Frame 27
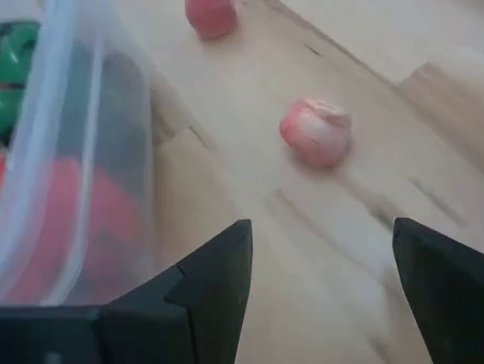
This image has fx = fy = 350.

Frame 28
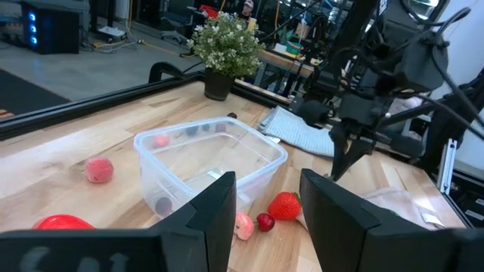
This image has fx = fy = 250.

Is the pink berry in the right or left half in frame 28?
left
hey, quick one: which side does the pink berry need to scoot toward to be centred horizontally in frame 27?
left
